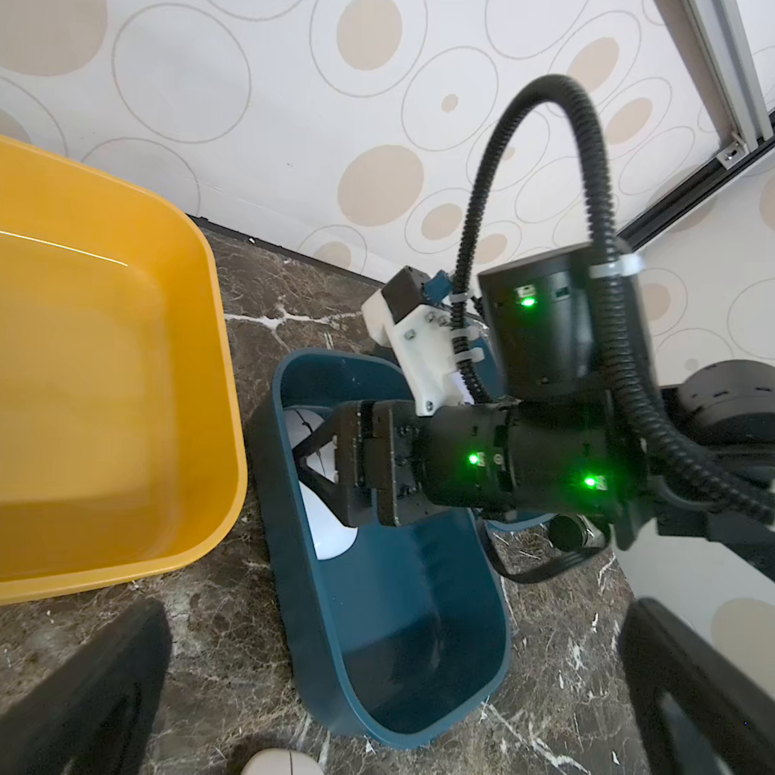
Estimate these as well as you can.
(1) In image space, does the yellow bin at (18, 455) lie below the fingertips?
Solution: No.
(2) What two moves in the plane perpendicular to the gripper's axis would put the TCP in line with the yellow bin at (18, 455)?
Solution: Left 0.201 meters, down 0.063 meters.
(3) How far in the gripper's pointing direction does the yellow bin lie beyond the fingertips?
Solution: Approximately 0.137 meters.
